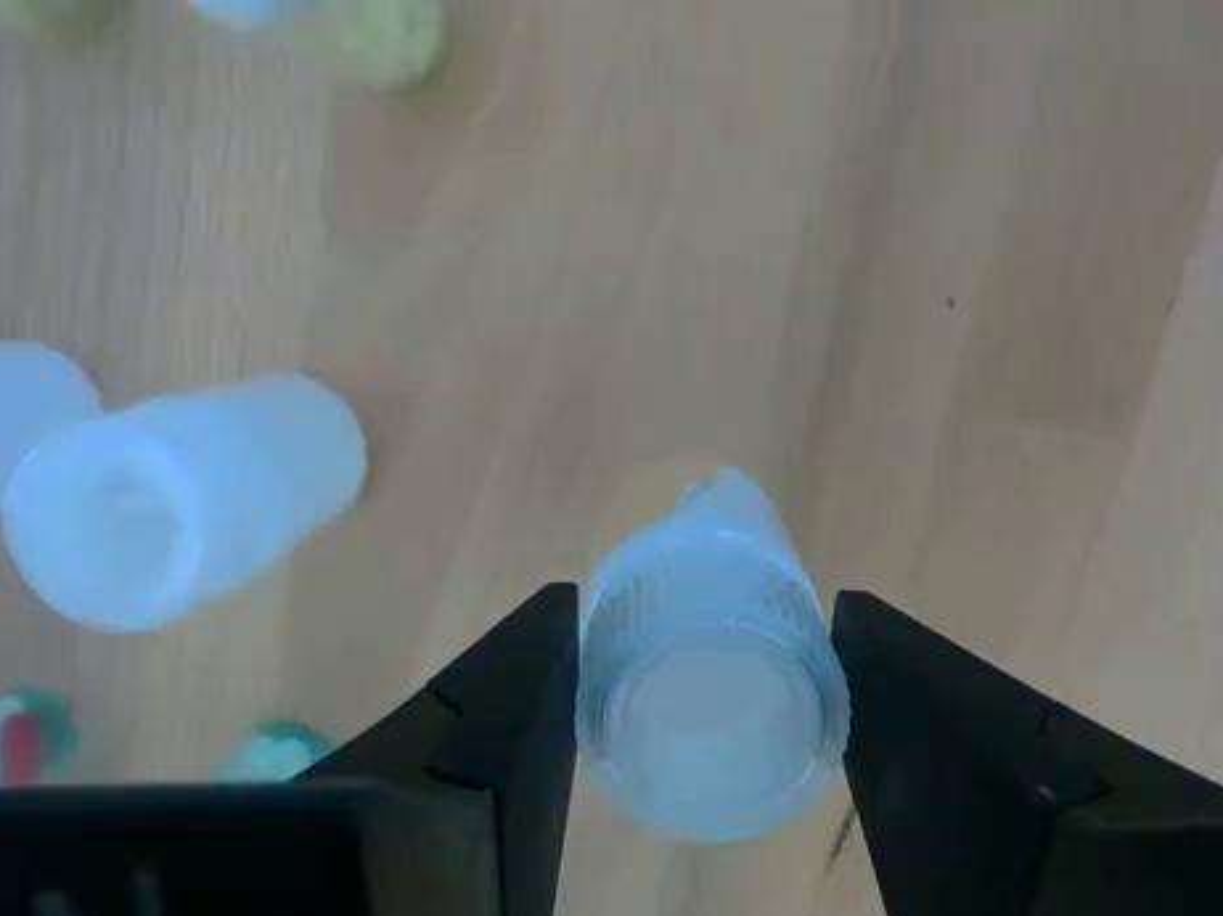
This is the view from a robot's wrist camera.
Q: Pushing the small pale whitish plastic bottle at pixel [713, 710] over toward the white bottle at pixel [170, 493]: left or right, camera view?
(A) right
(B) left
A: B
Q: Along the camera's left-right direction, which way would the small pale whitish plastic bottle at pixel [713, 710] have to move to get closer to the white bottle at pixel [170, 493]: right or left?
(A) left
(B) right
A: A
